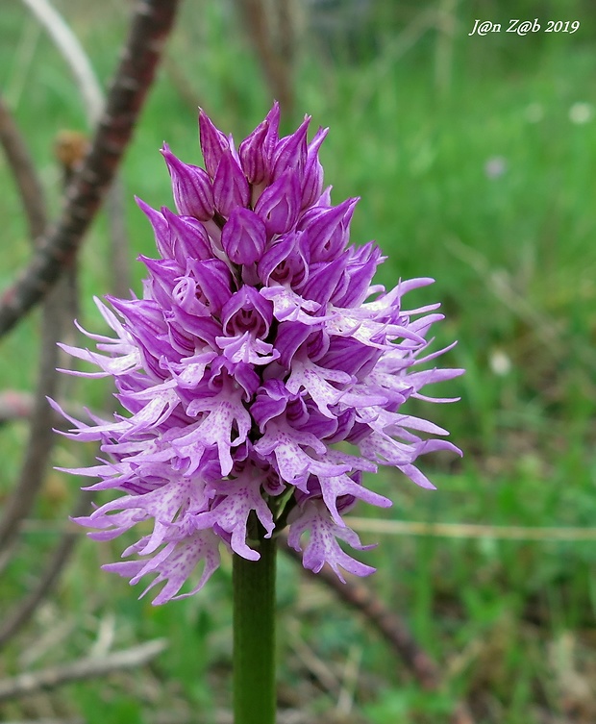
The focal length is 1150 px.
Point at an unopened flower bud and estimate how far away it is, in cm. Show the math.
Pixel: (189, 187)
Edge pixels: (164, 143), (207, 219)
Span in the image = √((207 - 164)² + (219 - 143)²) = 87 px
Real span ≈ 1.2 cm
Depth = focal length · real span / span in the image = 1150 · 1.2 / 87 = 15.9 cm
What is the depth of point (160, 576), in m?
0.167
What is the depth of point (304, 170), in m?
0.167
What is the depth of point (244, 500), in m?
0.161
